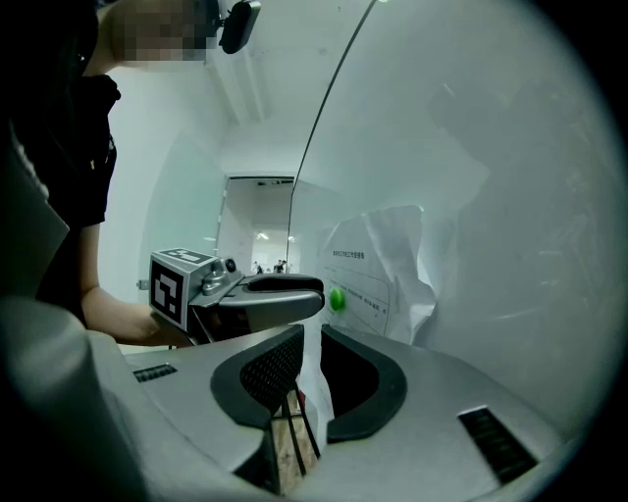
Which one is less deep in the scene, the surface at (256, 293) or the surface at (332, 157)?
Answer:
The surface at (256, 293).
Estimate depth: the surface at (372, 320).
Answer:
0.11 m.
distance camera the surface at (256, 178)
Answer:
1.73 m.
